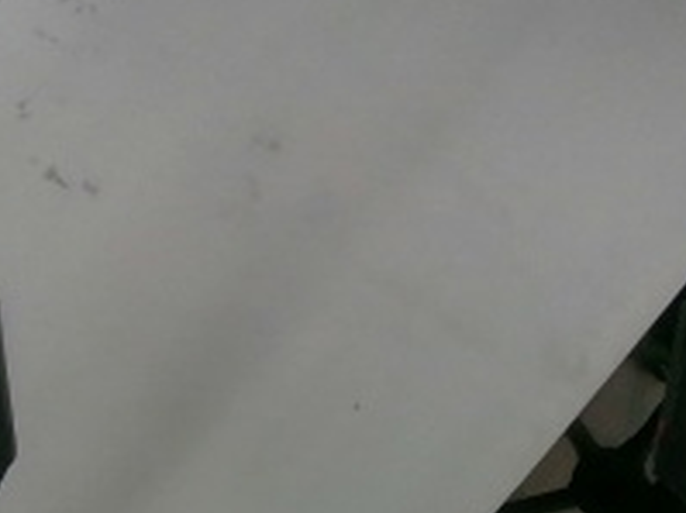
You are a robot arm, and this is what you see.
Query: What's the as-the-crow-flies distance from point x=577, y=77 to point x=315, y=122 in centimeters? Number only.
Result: 7.8
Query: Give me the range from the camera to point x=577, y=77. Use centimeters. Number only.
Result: 22.8
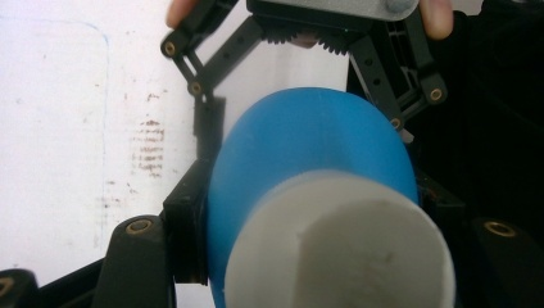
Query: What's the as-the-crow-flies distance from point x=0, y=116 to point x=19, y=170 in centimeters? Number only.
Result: 7.3
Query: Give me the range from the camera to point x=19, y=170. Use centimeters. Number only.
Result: 36.1
